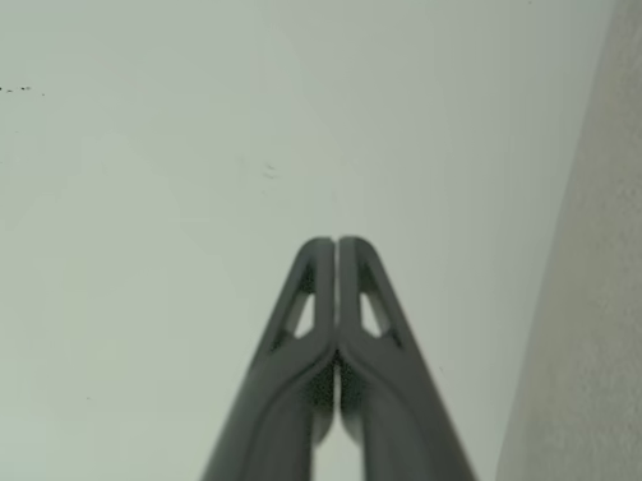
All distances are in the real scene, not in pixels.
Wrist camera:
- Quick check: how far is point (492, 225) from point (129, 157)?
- ~35.4 centimetres
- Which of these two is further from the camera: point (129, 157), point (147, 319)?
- Point (147, 319) is the more distant one.
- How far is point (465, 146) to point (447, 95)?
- I get 5.3 centimetres.
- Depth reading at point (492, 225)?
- About 60.9 centimetres from the camera.
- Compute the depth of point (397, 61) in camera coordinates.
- Its depth is about 54.7 centimetres.
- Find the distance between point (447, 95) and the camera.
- 56.0 centimetres from the camera.
